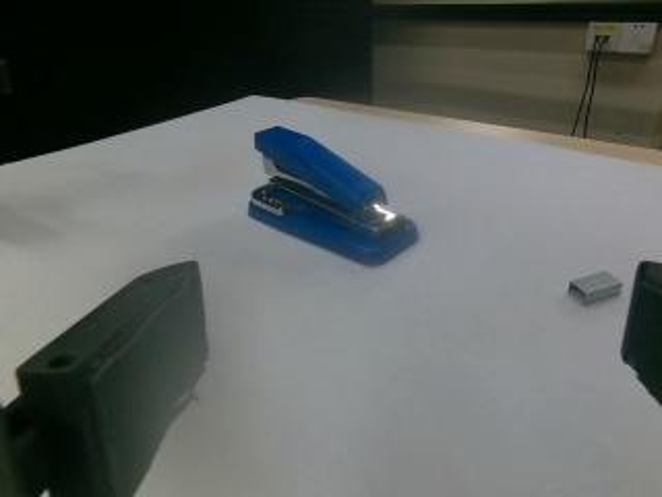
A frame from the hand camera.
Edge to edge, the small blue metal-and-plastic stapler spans fifty-seven millimetres.
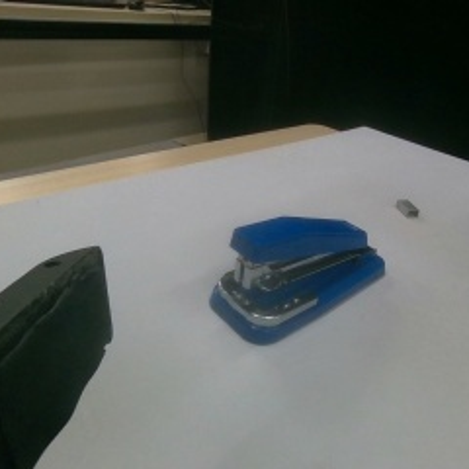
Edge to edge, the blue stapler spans seventy-one millimetres.
